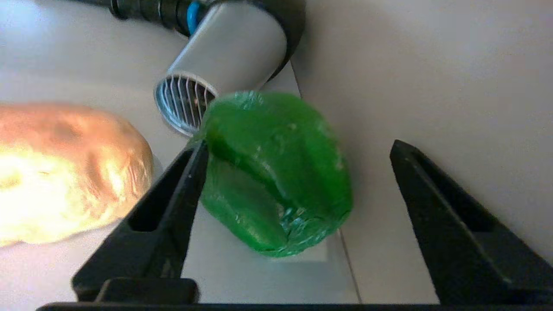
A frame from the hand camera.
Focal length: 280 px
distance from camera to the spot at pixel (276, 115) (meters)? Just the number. 0.144
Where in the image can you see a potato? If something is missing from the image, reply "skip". (65, 172)
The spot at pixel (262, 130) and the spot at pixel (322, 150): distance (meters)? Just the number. 0.034
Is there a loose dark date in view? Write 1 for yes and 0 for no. 0
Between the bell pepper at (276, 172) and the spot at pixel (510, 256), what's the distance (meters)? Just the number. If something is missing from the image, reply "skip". 0.087
